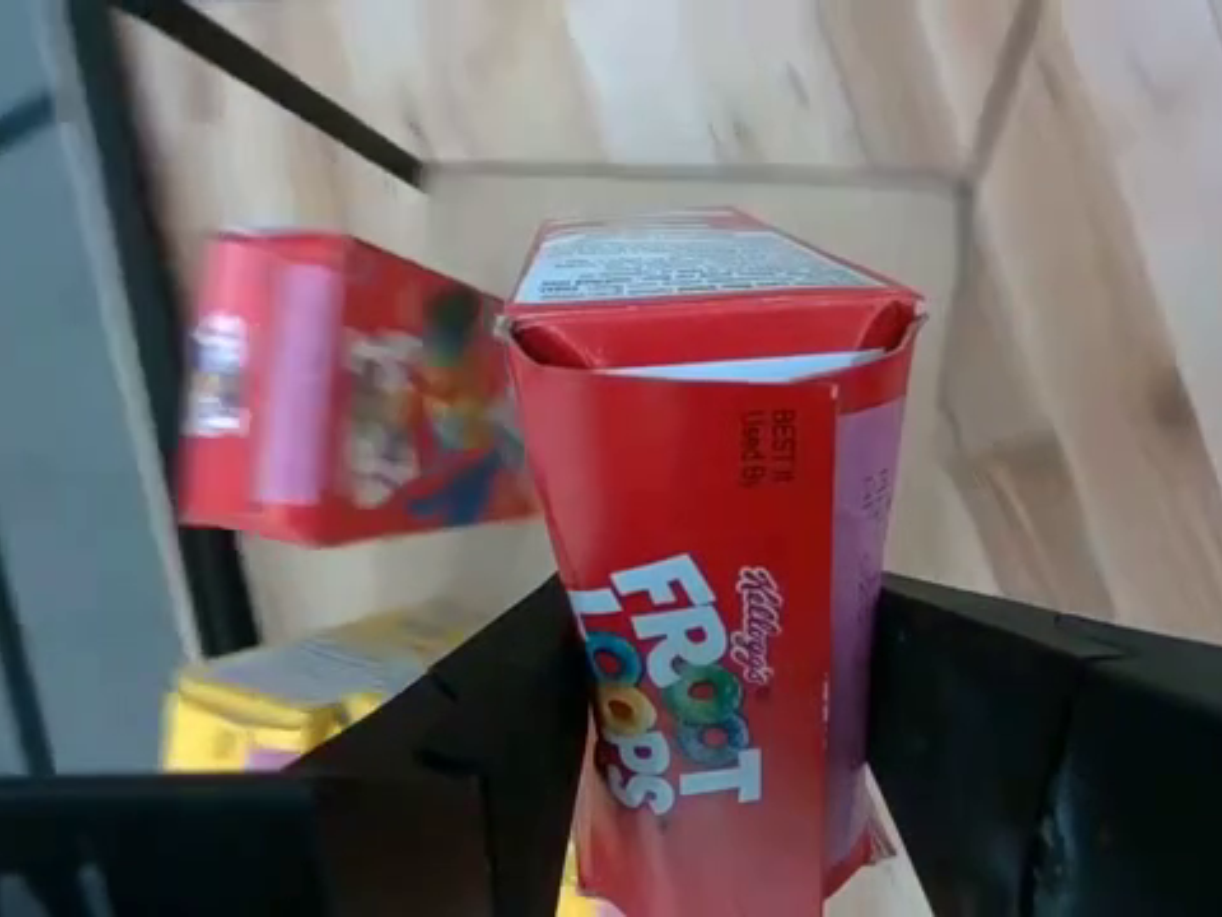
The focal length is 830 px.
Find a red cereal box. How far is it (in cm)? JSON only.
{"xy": [352, 441], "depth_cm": 19.5}
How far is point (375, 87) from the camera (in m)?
0.380
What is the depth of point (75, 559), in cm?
141.6
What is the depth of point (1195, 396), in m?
0.280
